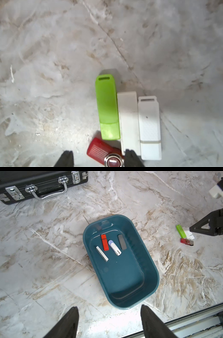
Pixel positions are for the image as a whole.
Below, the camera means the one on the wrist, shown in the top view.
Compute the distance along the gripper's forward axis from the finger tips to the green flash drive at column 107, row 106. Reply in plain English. 44 millimeters or so.
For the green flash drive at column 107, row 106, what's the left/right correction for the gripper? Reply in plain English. My estimate is 6 millimeters right.
